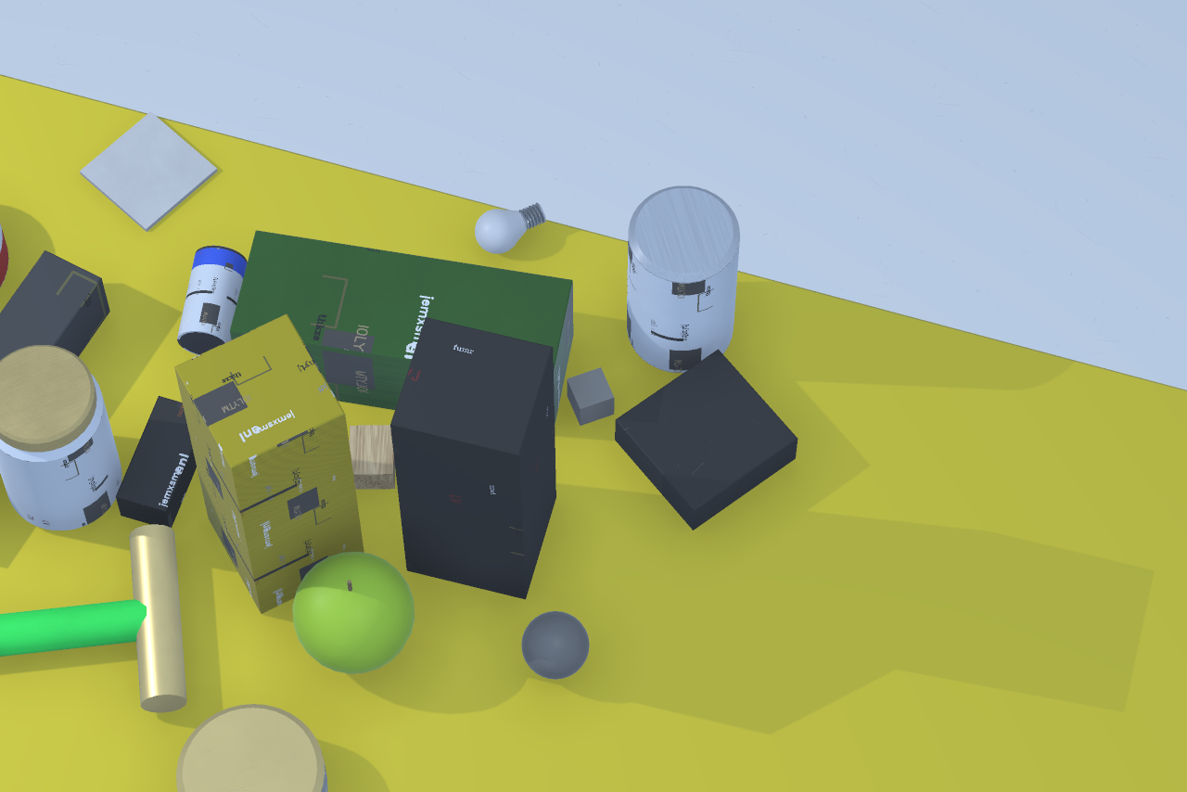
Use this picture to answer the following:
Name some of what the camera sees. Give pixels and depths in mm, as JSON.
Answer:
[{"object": "can", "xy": [682, 277], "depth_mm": 2076}, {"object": "ball", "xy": [555, 645], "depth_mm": 2057}]

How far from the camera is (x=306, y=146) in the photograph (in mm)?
3353

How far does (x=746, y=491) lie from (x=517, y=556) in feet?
0.534

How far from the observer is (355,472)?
212.8 centimetres

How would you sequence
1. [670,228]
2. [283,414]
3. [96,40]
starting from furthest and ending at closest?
[96,40] → [670,228] → [283,414]

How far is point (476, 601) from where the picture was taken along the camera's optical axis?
2.112m

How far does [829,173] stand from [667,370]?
3.911 feet

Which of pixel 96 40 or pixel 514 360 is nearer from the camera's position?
pixel 514 360

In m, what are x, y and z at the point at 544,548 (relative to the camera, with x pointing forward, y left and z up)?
(2.128, 0.029, -0.092)

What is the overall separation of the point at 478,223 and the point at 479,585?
9.46 inches

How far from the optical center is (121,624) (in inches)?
81.84

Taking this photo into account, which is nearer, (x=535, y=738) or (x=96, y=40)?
(x=535, y=738)

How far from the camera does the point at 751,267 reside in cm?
329.3

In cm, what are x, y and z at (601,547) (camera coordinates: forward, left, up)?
(212.8, -0.5, -9.1)

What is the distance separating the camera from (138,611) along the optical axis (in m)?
2.081

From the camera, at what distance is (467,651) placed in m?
2.097

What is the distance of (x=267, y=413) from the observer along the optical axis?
194.8 centimetres

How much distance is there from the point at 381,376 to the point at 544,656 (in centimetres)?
20.5
